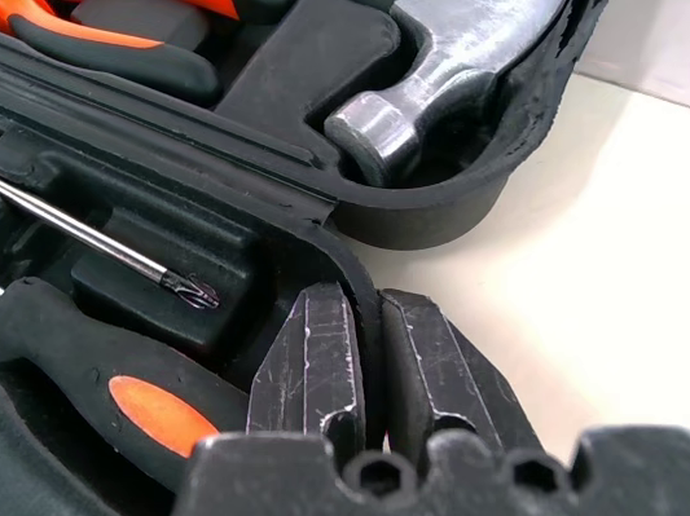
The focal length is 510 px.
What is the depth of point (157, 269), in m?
0.113
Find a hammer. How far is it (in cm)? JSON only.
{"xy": [473, 27], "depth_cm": 12.6}
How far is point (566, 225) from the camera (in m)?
0.129
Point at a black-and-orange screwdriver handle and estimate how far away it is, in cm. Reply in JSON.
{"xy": [150, 400], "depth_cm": 9.6}
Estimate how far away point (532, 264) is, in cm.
12.6
